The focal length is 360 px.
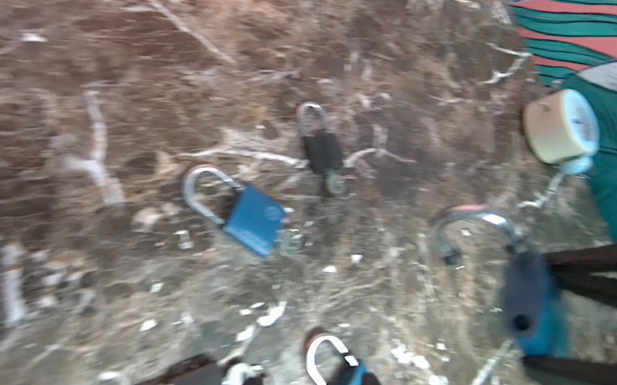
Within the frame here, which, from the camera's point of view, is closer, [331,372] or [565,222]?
[331,372]

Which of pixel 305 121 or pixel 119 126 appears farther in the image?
pixel 305 121

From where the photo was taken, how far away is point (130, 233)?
219 mm

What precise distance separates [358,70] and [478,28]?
0.261 m

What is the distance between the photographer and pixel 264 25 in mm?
313

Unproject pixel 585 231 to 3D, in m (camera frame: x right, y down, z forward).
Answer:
(0.394, 0.052, 0.521)

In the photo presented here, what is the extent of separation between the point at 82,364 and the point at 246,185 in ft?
0.450

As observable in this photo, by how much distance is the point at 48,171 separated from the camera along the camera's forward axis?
0.205m

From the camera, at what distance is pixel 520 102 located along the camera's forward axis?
52.0 centimetres

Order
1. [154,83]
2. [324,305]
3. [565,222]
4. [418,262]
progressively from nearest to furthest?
[154,83] < [324,305] < [418,262] < [565,222]

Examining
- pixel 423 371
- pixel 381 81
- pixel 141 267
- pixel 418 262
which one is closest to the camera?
pixel 141 267

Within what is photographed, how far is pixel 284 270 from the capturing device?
0.265 metres

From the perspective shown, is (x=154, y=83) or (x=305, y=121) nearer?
(x=154, y=83)

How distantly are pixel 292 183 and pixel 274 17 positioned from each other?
14.4 cm

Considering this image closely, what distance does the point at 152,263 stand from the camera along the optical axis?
8.72 inches

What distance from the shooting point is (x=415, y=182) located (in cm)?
36.2

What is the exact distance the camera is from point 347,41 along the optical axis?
0.363 metres

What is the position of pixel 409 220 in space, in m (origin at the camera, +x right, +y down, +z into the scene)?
(0.095, 0.025, 0.345)

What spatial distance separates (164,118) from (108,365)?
14.5 centimetres

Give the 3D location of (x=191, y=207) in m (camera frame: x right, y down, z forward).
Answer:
(-0.078, 0.009, 0.242)

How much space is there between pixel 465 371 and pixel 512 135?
0.298 m

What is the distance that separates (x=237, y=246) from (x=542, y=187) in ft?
1.431

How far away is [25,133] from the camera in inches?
8.02
